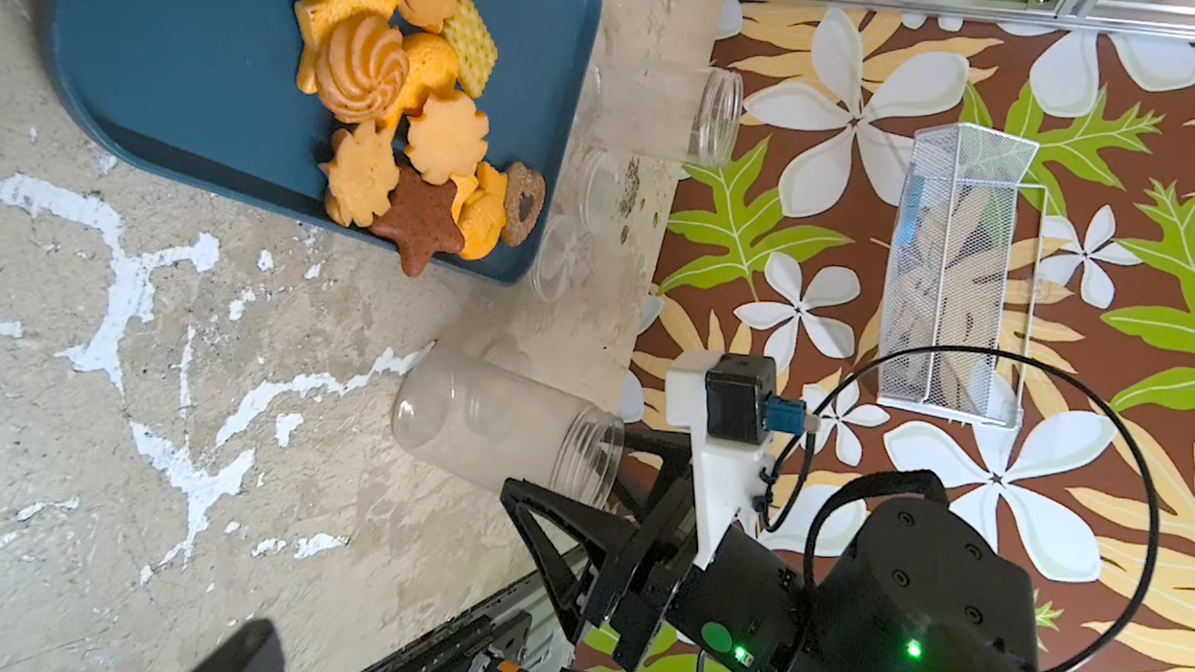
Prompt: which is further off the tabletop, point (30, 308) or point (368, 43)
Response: point (368, 43)

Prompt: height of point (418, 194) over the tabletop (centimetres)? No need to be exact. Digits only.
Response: 2

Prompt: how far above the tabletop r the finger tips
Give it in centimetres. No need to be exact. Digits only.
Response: 20

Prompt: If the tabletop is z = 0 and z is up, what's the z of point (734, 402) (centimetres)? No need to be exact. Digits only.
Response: 19

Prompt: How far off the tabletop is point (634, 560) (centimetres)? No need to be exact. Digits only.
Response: 16

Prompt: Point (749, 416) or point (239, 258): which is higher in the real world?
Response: point (749, 416)

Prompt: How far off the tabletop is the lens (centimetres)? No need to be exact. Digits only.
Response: 22

